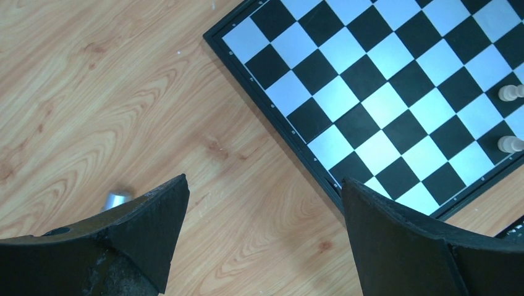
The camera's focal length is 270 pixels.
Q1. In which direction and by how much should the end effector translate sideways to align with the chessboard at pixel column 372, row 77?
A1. right by 4.4 inches

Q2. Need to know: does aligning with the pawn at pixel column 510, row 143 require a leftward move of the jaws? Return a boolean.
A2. false

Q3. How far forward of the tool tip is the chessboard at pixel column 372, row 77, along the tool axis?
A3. roughly 6.0 inches

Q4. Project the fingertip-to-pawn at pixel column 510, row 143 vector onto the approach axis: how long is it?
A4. roughly 3.7 inches

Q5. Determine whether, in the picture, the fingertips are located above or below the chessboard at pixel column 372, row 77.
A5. below

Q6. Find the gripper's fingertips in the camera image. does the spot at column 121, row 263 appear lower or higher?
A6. lower

